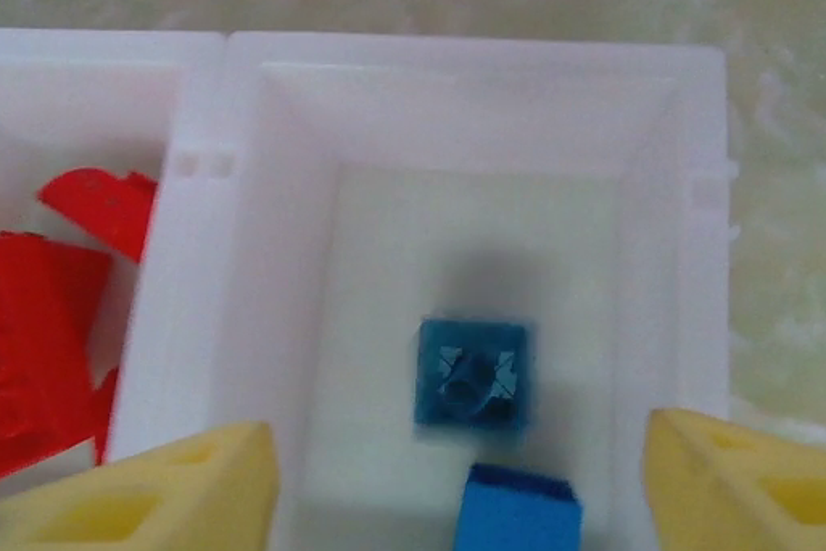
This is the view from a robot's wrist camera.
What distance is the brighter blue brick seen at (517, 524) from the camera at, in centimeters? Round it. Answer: Roughly 16 cm.
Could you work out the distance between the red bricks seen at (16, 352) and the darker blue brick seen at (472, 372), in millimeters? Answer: Somewhere around 130 mm.
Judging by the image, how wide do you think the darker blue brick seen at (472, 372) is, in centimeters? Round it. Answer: Looks like 3 cm.
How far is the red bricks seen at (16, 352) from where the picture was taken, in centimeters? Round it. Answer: 18 cm.
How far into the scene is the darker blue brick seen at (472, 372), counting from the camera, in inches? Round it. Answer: Looks like 7 in.
